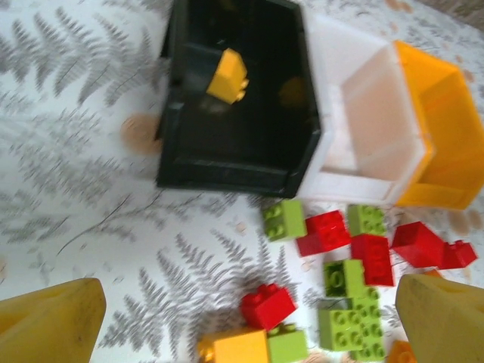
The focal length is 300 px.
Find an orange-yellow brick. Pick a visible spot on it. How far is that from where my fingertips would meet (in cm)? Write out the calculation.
Where the fingertips would meet: pixel (250, 289), depth ≈ 9.4 cm
Orange-yellow brick: pixel (244, 344), depth ≈ 19.9 cm
Ahead = object depth - fingertip depth = 19.9 - 9.4 = 10.5 cm
Right of the fingertips ≈ -0.2 cm
Down from the fingertips ≈ 7.6 cm
Total distance = √(ahead² + right² + down²) = √(10.5² + (-0.2)² + 7.6²) = 13.0 cm
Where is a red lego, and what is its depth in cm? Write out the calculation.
Position in the image: (265, 309)
Edges: (247, 320), (288, 292)
Size in the image = √((288 - 247)² + (320 - 292)²) = 50 px
Actual size ≈ 3.9 cm
Distance = focal length × actual size / size in the image = 300 × 3.9 / 50 = 23.4 cm
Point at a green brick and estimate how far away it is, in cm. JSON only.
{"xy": [284, 223], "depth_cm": 24.6}
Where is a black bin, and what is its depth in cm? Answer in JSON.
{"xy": [252, 145], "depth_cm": 29.3}
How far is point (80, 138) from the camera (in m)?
0.233
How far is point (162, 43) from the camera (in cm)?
27.3
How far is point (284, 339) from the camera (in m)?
0.212
